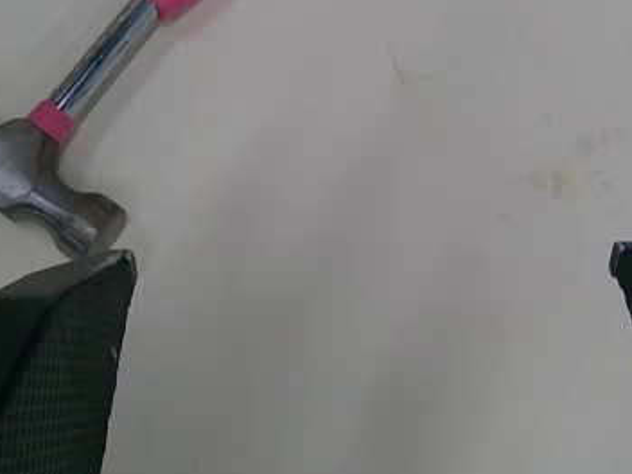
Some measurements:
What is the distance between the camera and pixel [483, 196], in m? 0.22 m
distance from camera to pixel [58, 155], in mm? 206 mm
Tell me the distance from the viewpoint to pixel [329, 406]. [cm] 20 cm
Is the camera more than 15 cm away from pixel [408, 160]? yes
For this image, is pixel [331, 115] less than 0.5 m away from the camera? yes
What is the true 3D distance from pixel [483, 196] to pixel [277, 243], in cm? 7 cm
